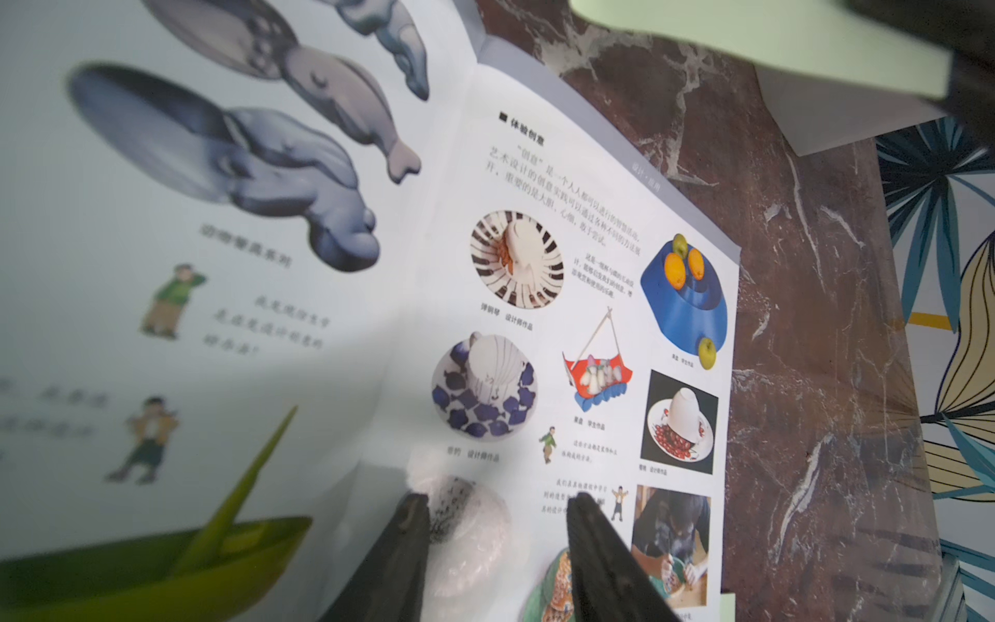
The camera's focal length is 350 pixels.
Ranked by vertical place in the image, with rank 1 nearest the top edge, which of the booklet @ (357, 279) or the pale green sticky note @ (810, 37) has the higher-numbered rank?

the booklet

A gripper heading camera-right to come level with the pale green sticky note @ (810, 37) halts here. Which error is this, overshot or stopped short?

stopped short

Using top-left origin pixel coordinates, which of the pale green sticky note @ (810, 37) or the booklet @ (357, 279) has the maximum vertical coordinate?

the booklet

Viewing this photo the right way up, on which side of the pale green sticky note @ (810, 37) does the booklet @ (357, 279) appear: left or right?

left

